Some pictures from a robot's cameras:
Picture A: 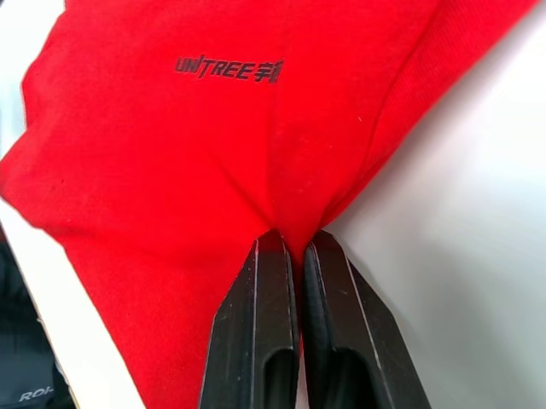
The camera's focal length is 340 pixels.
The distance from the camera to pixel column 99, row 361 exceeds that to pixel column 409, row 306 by 6 centimeters.
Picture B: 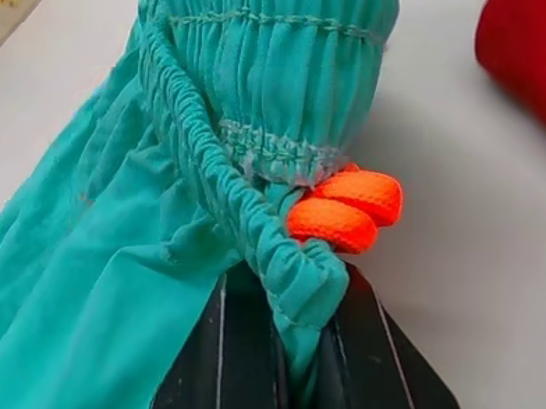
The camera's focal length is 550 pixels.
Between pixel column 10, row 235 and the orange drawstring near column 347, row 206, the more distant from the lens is pixel column 10, row 235.
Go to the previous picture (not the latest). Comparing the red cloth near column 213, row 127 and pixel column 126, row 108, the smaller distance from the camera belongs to the red cloth near column 213, row 127.
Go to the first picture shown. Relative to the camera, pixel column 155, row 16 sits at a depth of 16 centimeters.
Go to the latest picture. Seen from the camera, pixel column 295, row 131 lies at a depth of 8 centimeters.
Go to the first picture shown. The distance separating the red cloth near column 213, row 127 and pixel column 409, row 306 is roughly 9 centimeters.
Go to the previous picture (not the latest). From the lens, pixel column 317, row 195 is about 8 centimeters away.
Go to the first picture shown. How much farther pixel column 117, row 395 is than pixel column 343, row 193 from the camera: 5 centimeters.
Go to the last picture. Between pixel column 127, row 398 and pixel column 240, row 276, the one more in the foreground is pixel column 240, row 276.
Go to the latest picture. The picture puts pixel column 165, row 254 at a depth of 11 centimeters.
